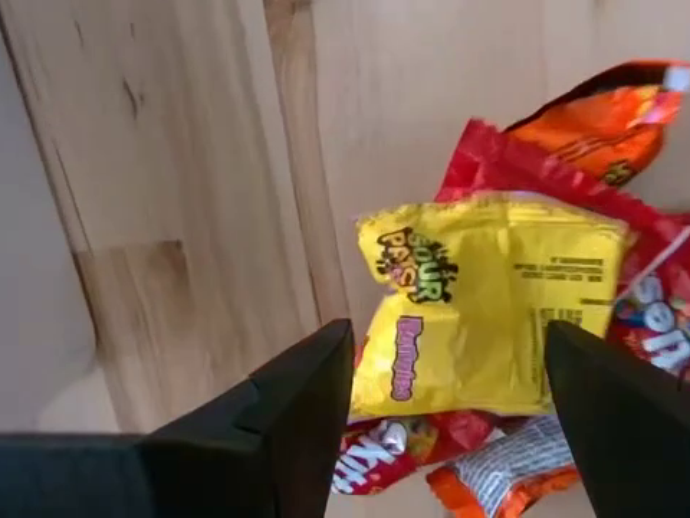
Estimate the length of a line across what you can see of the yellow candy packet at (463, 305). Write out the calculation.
Real span ~ 6.5 cm
Opposite edges: (380, 305), (610, 305)
Span in the image = 610 - 380 = 230 px
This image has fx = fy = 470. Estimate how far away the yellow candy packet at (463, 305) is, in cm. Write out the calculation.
Depth = focal length * real span / span in the image = 470 * 6.5 / 230 = 13.3 cm
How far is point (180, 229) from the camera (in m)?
0.162
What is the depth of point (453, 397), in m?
0.124
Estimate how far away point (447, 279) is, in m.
0.120
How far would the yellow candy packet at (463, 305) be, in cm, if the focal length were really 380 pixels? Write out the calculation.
Depth = focal length * real span / span in the image = 380 * 6.5 / 230 = 10.7 cm
